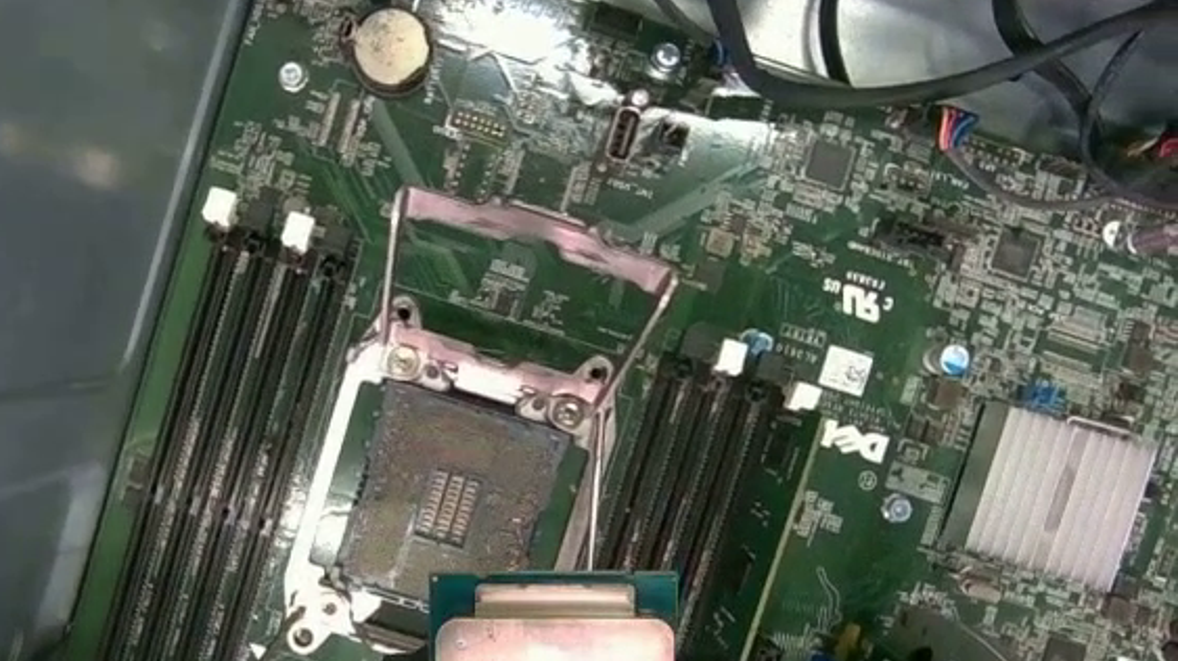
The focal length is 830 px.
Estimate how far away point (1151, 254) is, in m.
0.232
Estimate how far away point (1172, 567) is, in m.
0.239
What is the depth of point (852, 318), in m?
0.231
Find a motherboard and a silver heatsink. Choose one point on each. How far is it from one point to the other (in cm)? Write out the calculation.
Motherboard: at (530, 300), depth ≈ 22.9 cm
Silver heatsink: at (1049, 492), depth ≈ 22.3 cm
Gap in the image plane ≈ 15.1 cm
Depth gap = 22.9 - 22.3 = 0.6 cm
Total distance = √(gap in the image plane² + depth gap²) = √(15.1² + 0.6²) = 15.1 cm
